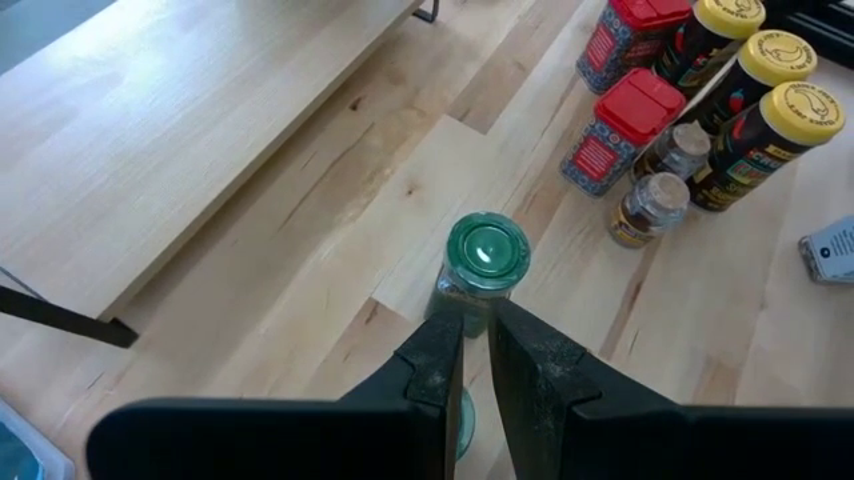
How far back from the lens is the small cork jar near 650,211?
Looks like 31.5 centimeters.
Grasp planning: width of the red paprika tin near 642,104?
About 4.4 centimeters, judging by the image.
How wide is the small cork jar near 650,211 where the fingers would close on it?
I'd say 4.0 centimeters.
Taking depth into account, what's the distance between the red paprika tin near 642,104 and the small cork jar near 650,211?
Roughly 7.8 centimeters.
depth of the red paprika tin near 642,104
The depth is 31.3 centimeters.
